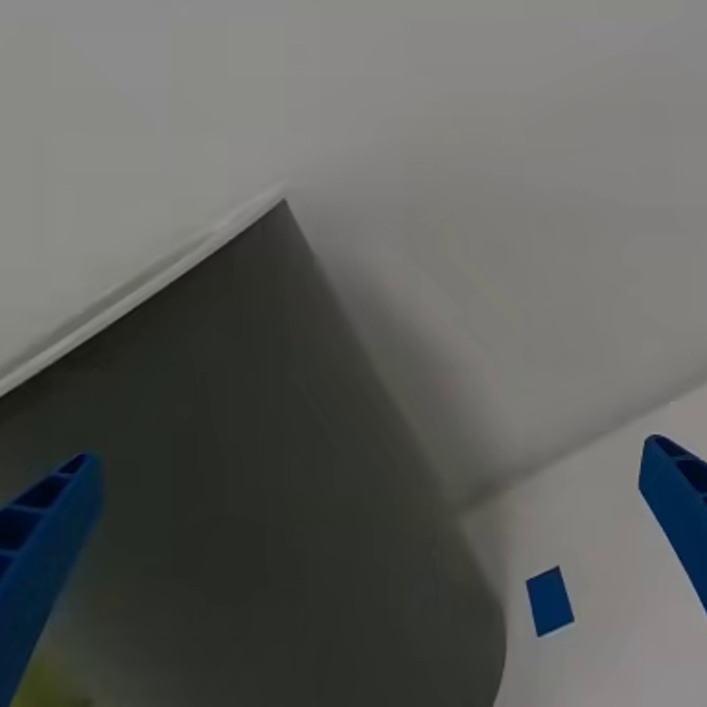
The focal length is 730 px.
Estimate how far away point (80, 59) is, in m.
0.399
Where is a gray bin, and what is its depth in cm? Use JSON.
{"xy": [247, 531], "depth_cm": 24.5}
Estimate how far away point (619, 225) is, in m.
0.412
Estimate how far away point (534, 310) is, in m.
0.426
